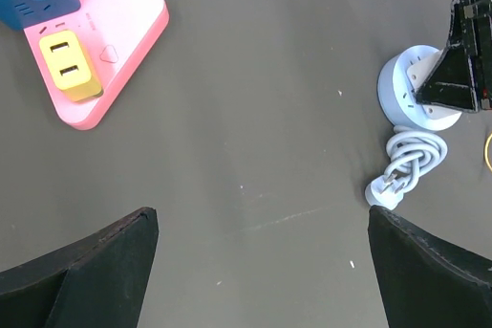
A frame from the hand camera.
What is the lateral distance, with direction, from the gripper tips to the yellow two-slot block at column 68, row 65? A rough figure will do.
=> left 14 centimeters
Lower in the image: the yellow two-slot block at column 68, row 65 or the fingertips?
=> the fingertips
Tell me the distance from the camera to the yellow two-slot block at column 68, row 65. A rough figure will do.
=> 26 centimeters
